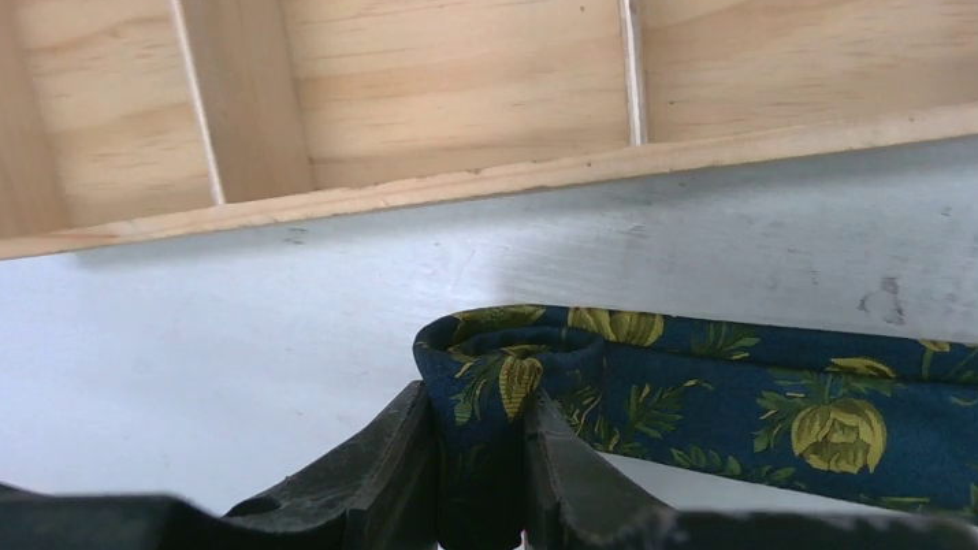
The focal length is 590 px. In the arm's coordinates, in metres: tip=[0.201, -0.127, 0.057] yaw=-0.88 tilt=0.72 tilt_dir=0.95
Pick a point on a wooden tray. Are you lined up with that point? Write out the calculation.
Wooden tray: at (142, 115)
Spot straight below the gripper: (519, 351)
Gap right in the image ≈ -0.137 m
Gap up in the image ≈ 0.078 m
Image right, in the arm's axes = (cos(yaw), sin(yaw)) = (cos(-0.88), sin(-0.88)) = (0.637, -0.771)
Image up, in the arm's axes = (-sin(yaw), cos(yaw)) = (0.771, 0.637)
Move = gap right · image right + gap up · image up = -0.137 · (0.637, -0.771) + 0.078 · (0.771, 0.637) = (-0.027, 0.155) m
Target = tip + move = (0.201, -0.127) + (-0.027, 0.155) = (0.174, 0.028) m
Distance to move = √((-0.027)² + 0.155²) = 0.157 m
Lined up (within 0.02 m)? 0.157 ≥ 0.02, so no
